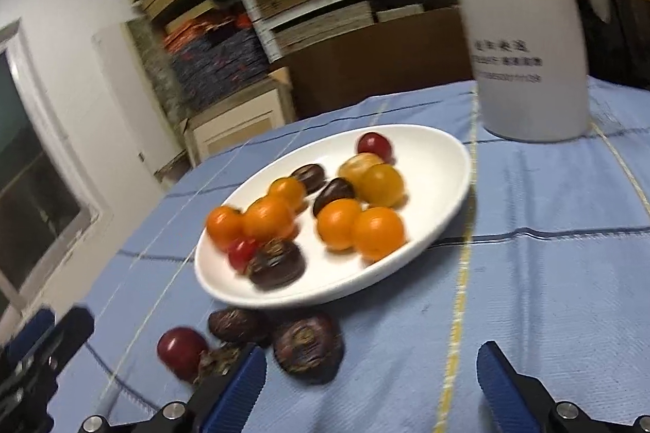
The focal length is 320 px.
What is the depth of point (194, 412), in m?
0.070
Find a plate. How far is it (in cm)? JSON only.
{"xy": [432, 163], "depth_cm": 28.0}
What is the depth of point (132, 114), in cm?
102.3
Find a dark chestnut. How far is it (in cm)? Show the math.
Location: (340, 189)
Edges: (314, 202), (351, 184)
Span in the image = √((351 - 314)² + (202 - 184)²) = 41 px
True span ≈ 3.3 cm
Distance from the camera = focal length × true span / span in the image = 320 × 3.3 / 41 = 25.8 cm
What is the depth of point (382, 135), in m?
0.304
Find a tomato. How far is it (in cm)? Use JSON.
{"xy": [240, 254], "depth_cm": 24.0}
